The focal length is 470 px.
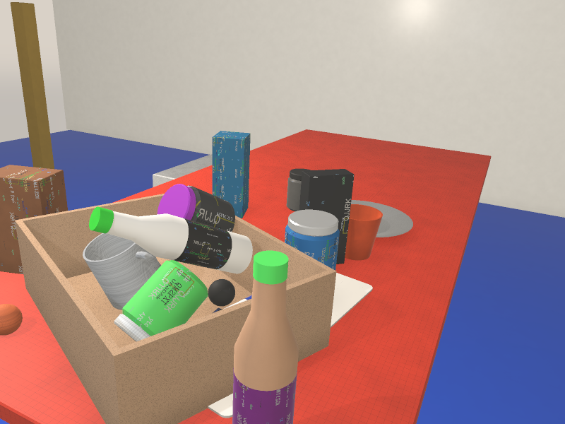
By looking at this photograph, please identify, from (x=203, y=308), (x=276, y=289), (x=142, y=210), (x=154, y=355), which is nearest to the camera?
(x=276, y=289)

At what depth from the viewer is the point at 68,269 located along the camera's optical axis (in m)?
0.790

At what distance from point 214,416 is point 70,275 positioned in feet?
1.338

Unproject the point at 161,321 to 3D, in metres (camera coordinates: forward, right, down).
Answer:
(0.586, -0.152, 0.138)

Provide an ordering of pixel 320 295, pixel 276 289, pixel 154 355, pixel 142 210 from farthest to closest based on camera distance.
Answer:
pixel 142 210
pixel 320 295
pixel 154 355
pixel 276 289

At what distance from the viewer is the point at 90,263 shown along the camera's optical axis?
0.666m

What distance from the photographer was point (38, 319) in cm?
68.5

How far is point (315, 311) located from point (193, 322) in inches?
7.32

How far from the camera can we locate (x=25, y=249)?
69.5 cm

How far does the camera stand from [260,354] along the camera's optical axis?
1.328 feet

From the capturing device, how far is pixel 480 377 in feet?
6.170

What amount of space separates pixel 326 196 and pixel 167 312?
366 millimetres

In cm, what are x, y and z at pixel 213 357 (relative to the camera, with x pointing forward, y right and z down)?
(52.3, -7.7, 16.3)

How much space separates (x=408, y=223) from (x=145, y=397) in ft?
2.492

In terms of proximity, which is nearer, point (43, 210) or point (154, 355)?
point (154, 355)

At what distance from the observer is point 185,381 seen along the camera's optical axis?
50.6 cm

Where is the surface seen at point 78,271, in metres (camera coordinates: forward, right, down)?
(0.802, -0.352, 0.101)

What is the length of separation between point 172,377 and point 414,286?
1.626ft

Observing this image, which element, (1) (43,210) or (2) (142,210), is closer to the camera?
(1) (43,210)

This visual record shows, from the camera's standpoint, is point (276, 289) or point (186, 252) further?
point (186, 252)

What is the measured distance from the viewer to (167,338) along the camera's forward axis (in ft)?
1.550

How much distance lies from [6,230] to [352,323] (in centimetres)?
58.7

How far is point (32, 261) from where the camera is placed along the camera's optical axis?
0.673 meters
